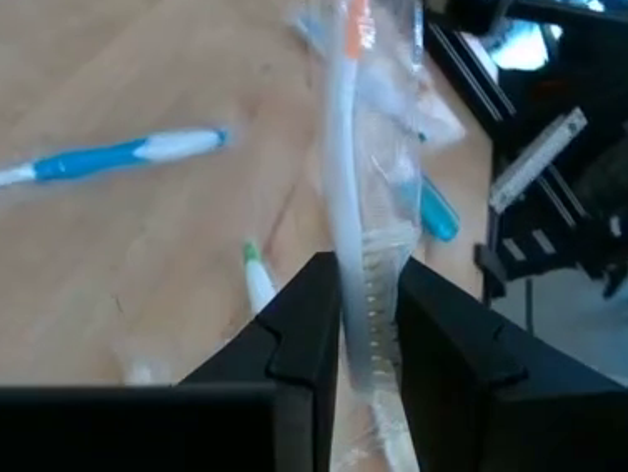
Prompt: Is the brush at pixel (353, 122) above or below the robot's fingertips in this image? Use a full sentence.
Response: The brush at pixel (353, 122) appears above the robot's fingertips in the image.

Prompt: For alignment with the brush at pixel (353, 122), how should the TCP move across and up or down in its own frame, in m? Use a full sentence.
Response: The sideways and vertical offset from the gripper's axis to the brush at pixel (353, 122) is 0.001 metres to the left and 0.028 metres up.

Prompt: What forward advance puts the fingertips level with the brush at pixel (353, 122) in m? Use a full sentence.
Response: Along where the gripper points, the separation between its tips and the brush at pixel (353, 122) is 0.012 metres.

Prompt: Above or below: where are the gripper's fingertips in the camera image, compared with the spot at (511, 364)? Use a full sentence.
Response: The gripper's fingertips appear above the spot at (511, 364) in the camera image.

